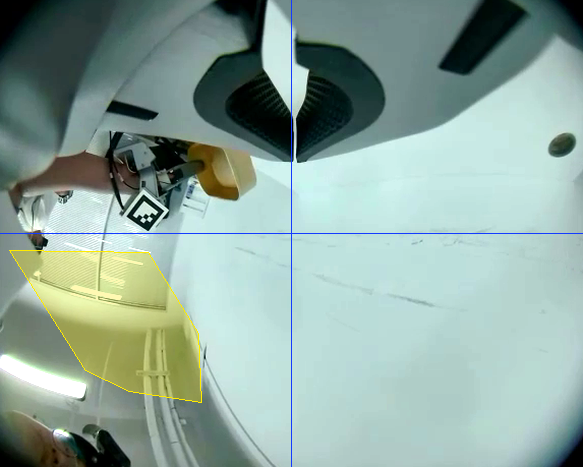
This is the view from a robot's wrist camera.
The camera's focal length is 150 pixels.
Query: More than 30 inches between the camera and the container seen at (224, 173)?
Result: No
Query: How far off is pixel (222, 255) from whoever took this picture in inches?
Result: 47.6 inches
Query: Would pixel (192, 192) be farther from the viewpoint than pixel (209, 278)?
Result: Yes
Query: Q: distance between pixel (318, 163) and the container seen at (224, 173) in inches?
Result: 10.0 inches
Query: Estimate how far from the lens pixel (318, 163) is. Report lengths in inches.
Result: 16.1 inches
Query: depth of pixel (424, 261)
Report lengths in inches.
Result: 11.0 inches
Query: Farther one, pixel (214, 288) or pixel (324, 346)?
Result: Pixel (214, 288)
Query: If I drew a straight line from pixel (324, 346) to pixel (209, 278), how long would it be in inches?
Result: 52.7 inches
